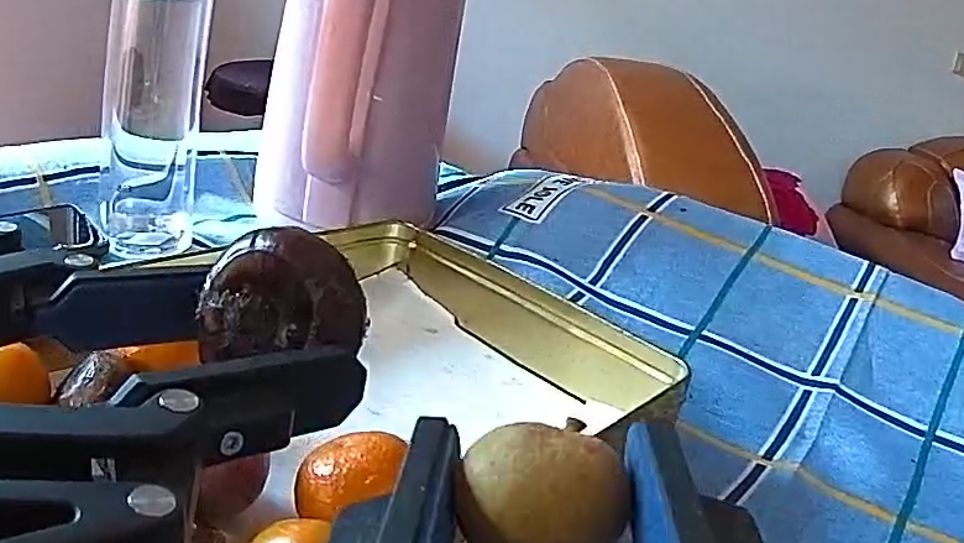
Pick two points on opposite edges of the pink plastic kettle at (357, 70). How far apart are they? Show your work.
Real size ≈ 12.6 cm
Edges: (274, 56), (451, 86)
Size in the image = √((451 - 274)² + (86 - 56)²) = 180 px
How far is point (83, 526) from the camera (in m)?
0.082
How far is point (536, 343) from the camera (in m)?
0.378
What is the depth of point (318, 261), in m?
0.161
